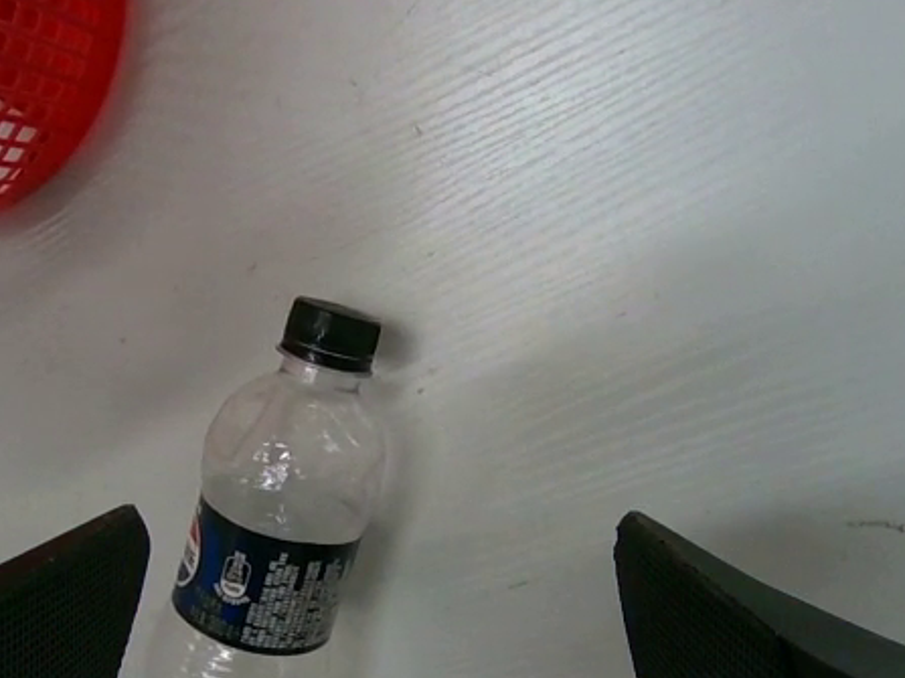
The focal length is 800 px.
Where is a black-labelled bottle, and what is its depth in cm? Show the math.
Location: (272, 569)
Endpoints: (197, 510), (357, 549)
Size in the image = sqrt((357 - 197)**2 + (549 - 510)**2) = 165 px
Real size ~ 5.3 cm
Depth = focal length * real size / size in the image = 800 * 5.3 / 165 = 25.7 cm
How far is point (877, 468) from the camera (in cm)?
23.5
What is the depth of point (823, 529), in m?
0.243
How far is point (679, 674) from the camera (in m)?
0.112
